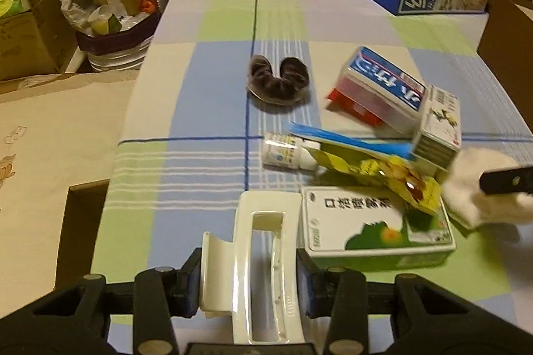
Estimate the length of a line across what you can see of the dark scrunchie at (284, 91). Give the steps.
Real size: about 5.7 cm
Opposite edges: (249, 78), (308, 82)
Apparent size = sqrt((308 - 249)^2 + (82 - 78)^2) = 59 px
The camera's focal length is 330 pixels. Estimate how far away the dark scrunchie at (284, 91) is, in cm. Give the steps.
Distance = focal length * real size / apparent size = 330 * 5.7 / 59 = 31.9 cm
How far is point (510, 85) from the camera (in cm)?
33.8
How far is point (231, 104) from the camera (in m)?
0.33
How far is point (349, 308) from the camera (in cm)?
7.8
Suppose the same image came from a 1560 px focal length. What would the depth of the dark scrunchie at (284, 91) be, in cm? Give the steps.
Distance = focal length * real size / apparent size = 1560 * 5.7 / 59 = 150.7 cm
